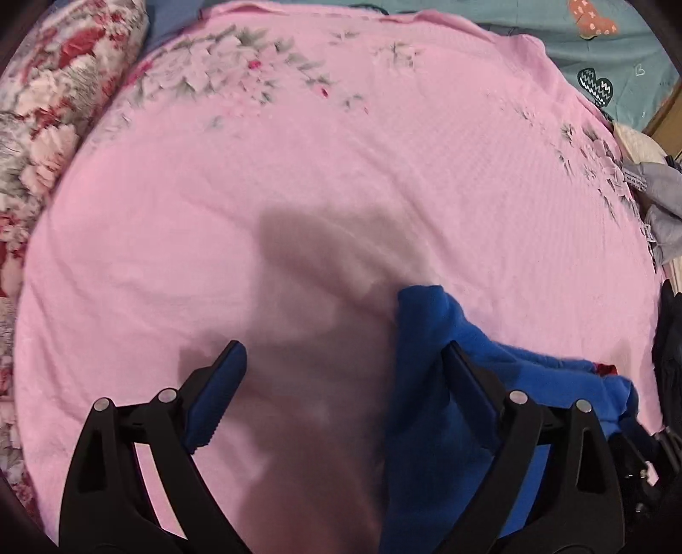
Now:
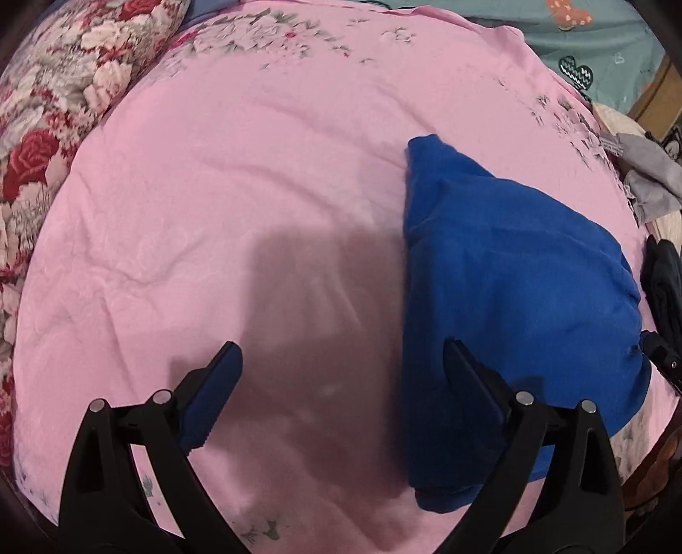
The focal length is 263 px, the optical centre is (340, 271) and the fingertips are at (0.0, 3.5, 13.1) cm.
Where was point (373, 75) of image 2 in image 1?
[361, 126]
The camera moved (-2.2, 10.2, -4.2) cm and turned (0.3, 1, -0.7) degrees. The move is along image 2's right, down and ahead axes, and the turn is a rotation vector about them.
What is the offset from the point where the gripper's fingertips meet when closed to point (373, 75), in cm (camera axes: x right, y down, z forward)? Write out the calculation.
Match in image 1: (361, 126)
Lens distortion: too large to triangulate
Depth ≈ 22.7 cm
Right of the camera ≈ 3.6 cm
Down from the camera ≈ -21.4 cm
Offset = (right, down, depth) − fingertips = (3.6, -21.4, 22.7) − (0.0, 3.5, 13.1) = (3.6, -24.9, 9.6) cm
Would closing now pinch that exact spot? no
